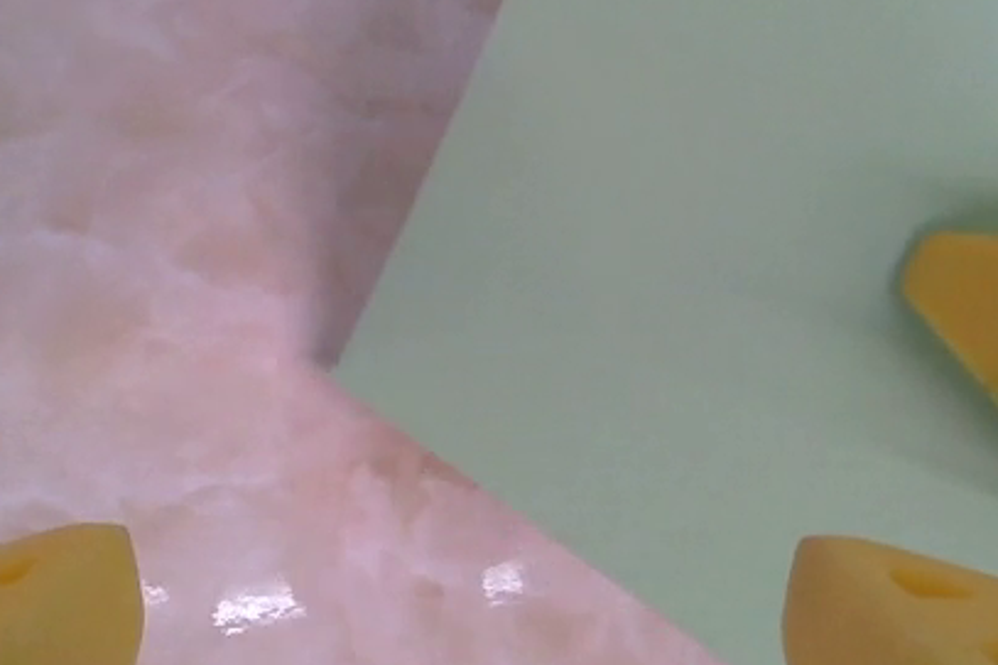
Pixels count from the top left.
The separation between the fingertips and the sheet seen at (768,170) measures 0.133 m.
